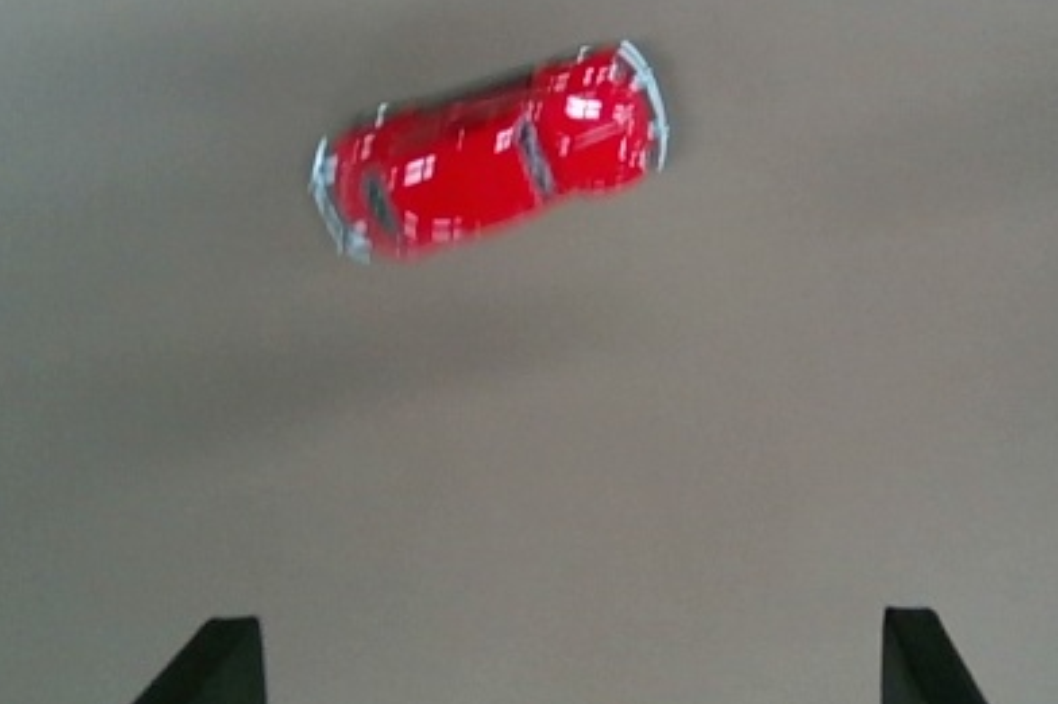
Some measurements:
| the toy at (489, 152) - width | 5 centimetres. |
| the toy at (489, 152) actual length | 12 centimetres. |
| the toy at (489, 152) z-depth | 32 centimetres. |
